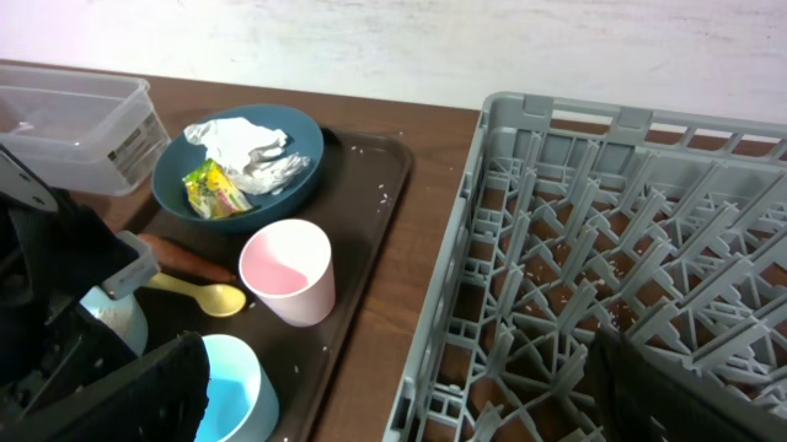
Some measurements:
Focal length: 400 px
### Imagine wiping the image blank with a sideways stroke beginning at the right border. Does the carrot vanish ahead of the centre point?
No

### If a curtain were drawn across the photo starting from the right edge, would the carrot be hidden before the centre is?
No

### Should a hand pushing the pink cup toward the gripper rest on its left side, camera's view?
Yes

